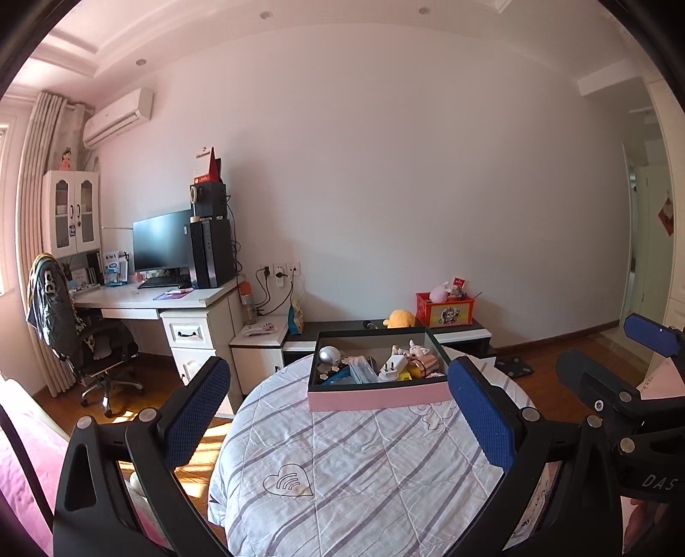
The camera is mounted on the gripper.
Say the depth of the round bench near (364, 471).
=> roughly 1.0 feet
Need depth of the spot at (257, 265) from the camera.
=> roughly 5.4 feet
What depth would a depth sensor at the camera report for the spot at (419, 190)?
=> roughly 5.0 feet
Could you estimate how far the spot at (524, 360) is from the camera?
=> roughly 5.3 feet
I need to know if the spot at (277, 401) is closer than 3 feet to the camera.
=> yes
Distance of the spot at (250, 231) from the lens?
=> roughly 5.2 feet
